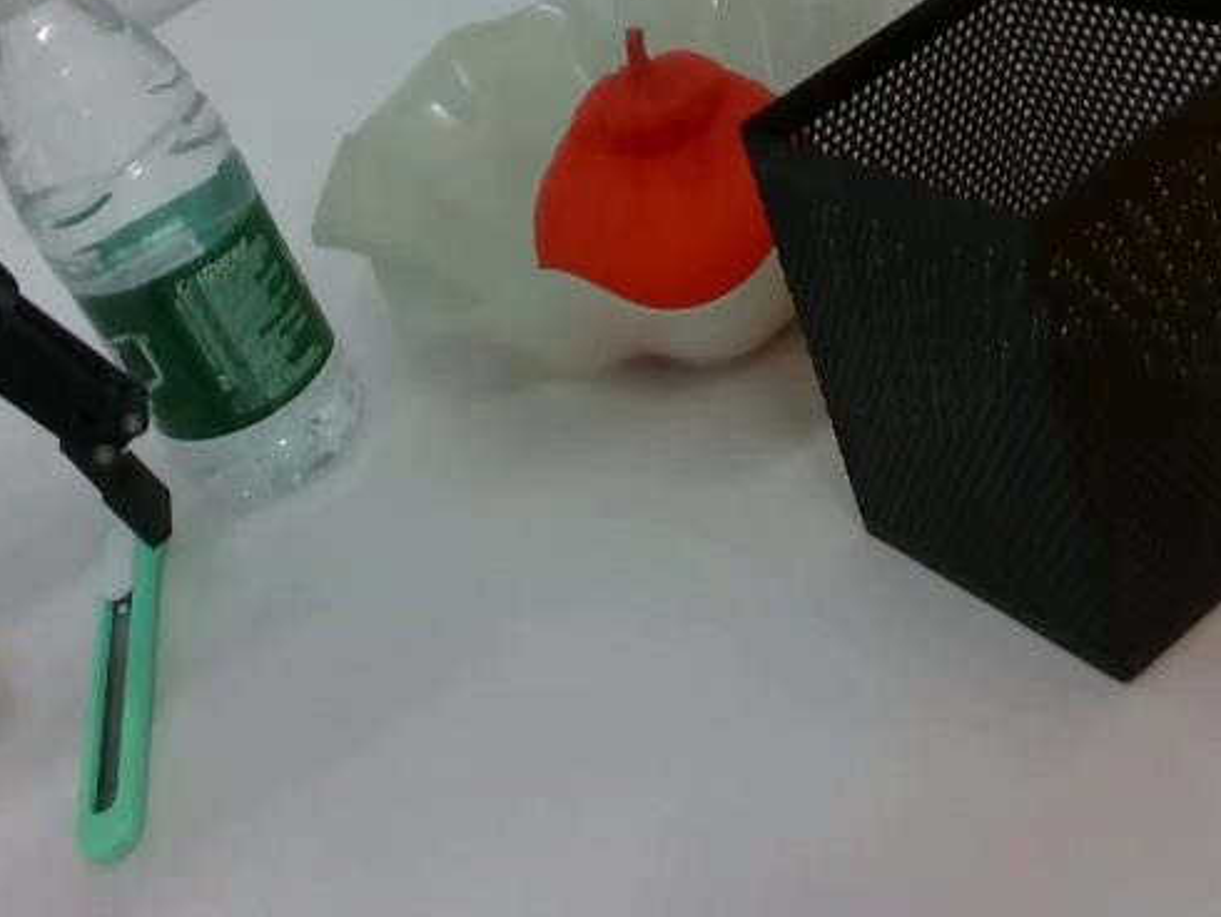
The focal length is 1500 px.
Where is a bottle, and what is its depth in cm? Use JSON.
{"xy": [125, 175], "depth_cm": 38.6}
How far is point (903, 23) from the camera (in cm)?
29.9
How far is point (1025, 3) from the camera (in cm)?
30.7
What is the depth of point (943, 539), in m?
0.315
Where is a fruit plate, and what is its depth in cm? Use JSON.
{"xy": [429, 193], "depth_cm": 49.3}
